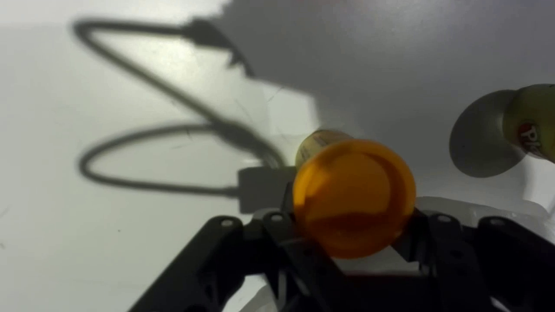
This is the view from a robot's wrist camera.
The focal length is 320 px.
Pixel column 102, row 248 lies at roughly 192 mm from the camera.
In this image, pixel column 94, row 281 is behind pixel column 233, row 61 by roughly 35 mm.
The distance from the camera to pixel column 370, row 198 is 142 mm.
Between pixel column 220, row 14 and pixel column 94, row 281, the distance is 176 mm.
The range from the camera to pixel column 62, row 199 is 179 mm.
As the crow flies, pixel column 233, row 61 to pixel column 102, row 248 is 136 mm.
